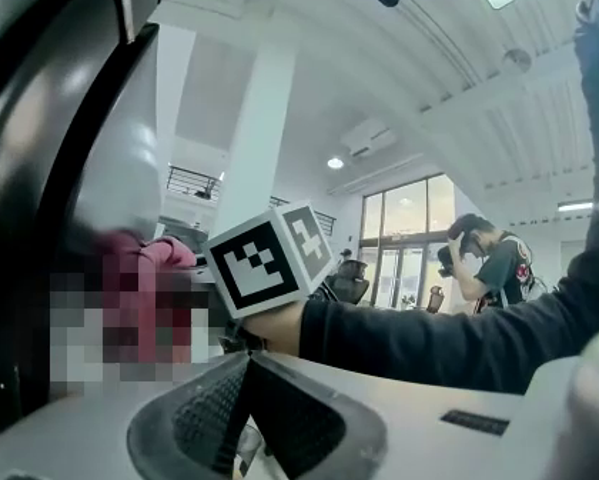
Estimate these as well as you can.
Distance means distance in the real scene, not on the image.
How long would a straight line from the spot at (257, 286) to the spot at (291, 230) be?

0.044 meters

How long would a straight line from the spot at (428, 112) to the spot at (171, 226) be?

2.470 meters

How long would a straight line from the spot at (263, 55) to the spot at (427, 152) be?

1.953 meters

Report the depth value at the spot at (291, 230).

0.141 meters

From where the camera stands, is the spot at (221, 257) or the spot at (427, 152) closer?

The spot at (221, 257)

